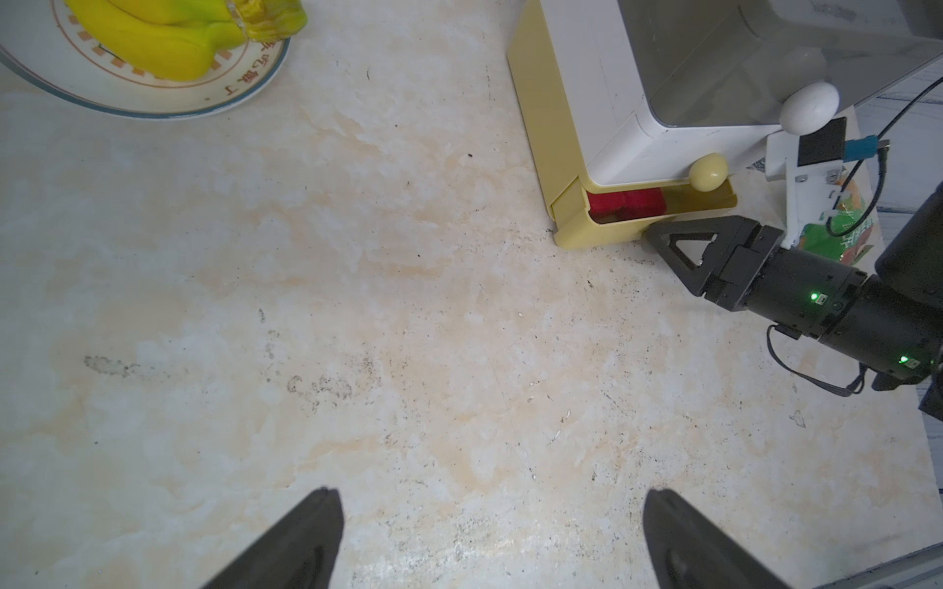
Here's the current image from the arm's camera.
(1) I need the approach-axis distance from the fingertips to the white knob at (x=810, y=107). (Unit: cm)
Solution: 17.5 cm
(2) To get the white knob at (x=810, y=107) straight ahead of the gripper, up or down in its camera view?
Solution: up
(3) What is the lateral distance, with direction, from the gripper tips to the white knob at (x=810, y=107)? (Unit: cm)
Solution: right 20.5 cm
